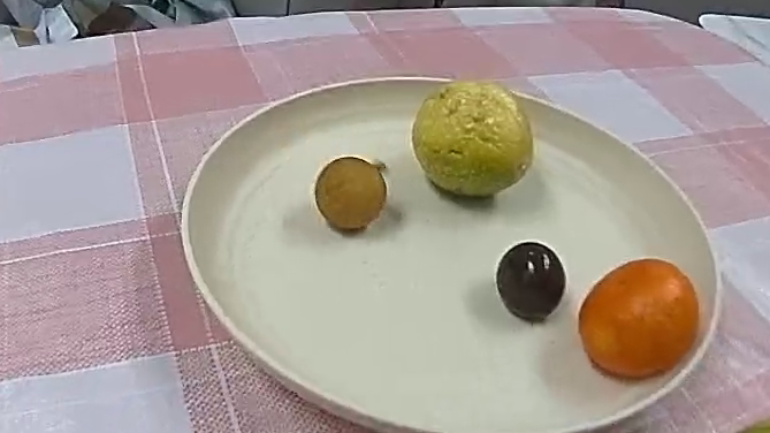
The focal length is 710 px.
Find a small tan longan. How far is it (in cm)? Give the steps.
Pixel: (351, 194)
Opposite edges: (345, 156), (356, 233)
Span in pixels = sqrt((356 - 345)**2 + (233 - 156)**2) = 78 px
True span ~ 2.9 cm
Depth = focal length * true span / span in pixels = 710 * 2.9 / 78 = 26.4 cm
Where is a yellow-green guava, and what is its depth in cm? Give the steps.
Pixel: (470, 138)
Opposite edges: (411, 141), (533, 141)
Span in pixels = 533 - 411 = 122 px
True span ~ 4.8 cm
Depth = focal length * true span / span in pixels = 710 * 4.8 / 122 = 27.9 cm
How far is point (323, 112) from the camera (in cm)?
31.1
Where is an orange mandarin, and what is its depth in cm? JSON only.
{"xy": [638, 318], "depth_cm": 20.8}
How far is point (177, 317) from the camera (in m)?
0.240
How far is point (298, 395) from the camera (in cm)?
21.8
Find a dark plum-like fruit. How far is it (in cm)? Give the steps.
Pixel: (528, 281)
Opposite edges: (499, 260), (561, 301)
Span in pixels = sqrt((561 - 499)**2 + (301 - 260)**2) = 74 px
True span ~ 2.6 cm
Depth = focal length * true span / span in pixels = 710 * 2.6 / 74 = 24.9 cm
